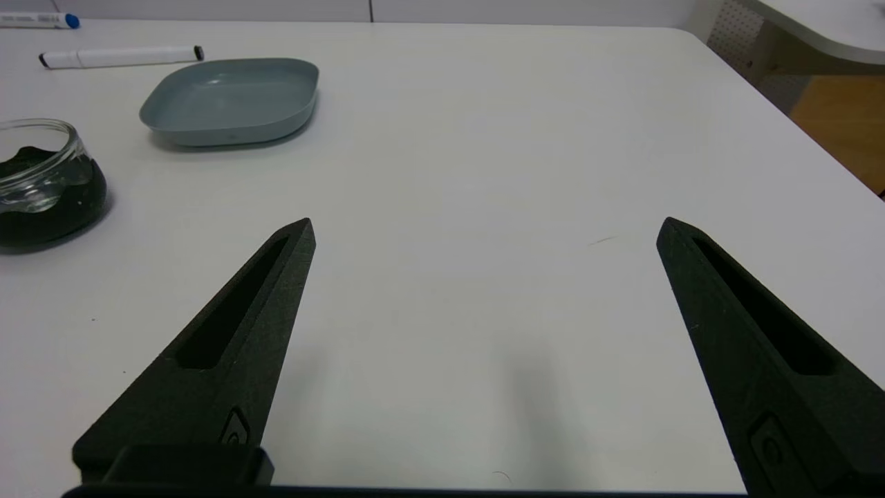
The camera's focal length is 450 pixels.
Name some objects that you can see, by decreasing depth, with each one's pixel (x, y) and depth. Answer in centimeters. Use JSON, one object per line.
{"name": "white marker", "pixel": [146, 55], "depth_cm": 46.1}
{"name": "gray plastic tray", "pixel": [220, 102], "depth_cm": 39.5}
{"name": "glass jar", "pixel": [51, 189], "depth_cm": 25.2}

